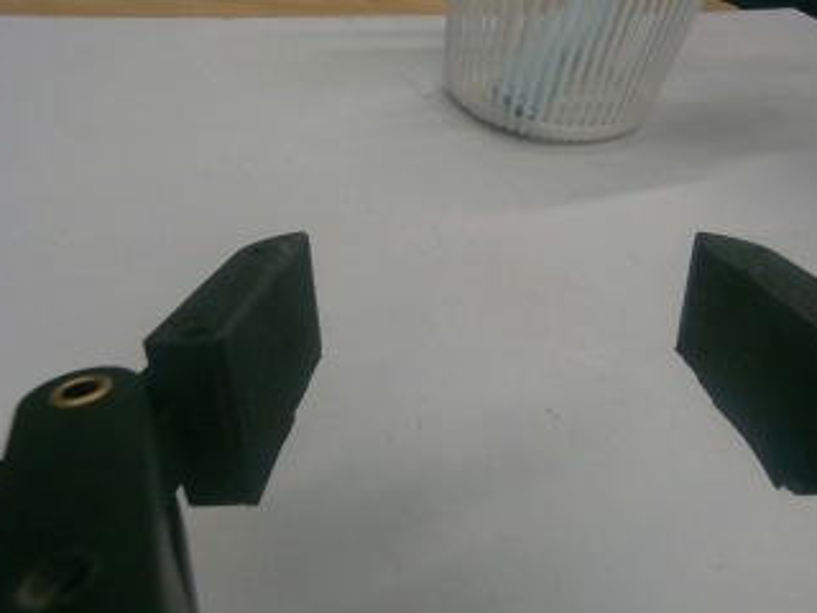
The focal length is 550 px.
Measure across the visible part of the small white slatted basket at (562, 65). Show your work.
Real size ≈ 12.1 cm
Edge pixels: (445, 71), (667, 71)
Size in pixels = 667 - 445 = 222 px
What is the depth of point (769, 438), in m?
0.089
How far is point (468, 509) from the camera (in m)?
0.148
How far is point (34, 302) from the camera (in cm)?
16.7
